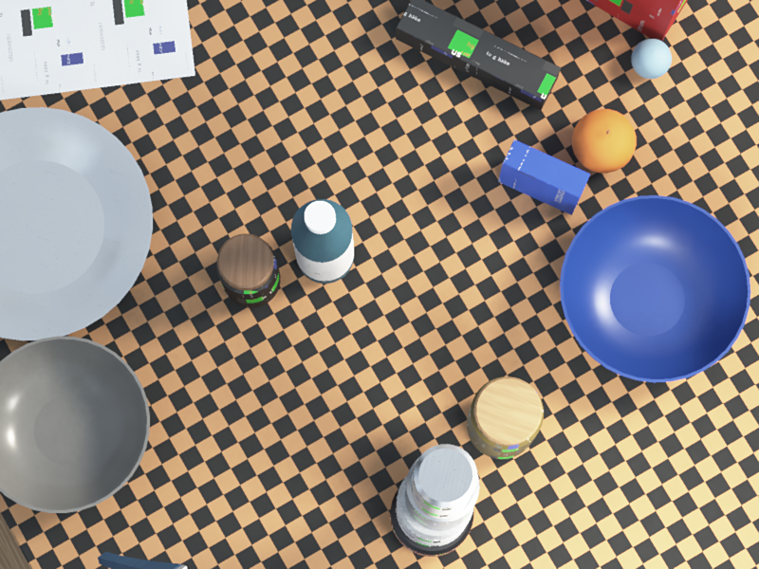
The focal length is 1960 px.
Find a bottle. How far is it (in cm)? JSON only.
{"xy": [323, 241], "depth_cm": 192.1}
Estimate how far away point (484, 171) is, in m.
2.094
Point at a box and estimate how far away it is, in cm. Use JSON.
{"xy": [543, 176], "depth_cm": 201.1}
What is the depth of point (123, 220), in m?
2.073
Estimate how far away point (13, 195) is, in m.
2.085
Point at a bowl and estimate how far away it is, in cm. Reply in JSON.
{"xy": [655, 288], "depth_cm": 206.5}
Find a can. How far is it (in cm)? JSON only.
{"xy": [443, 481], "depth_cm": 163.0}
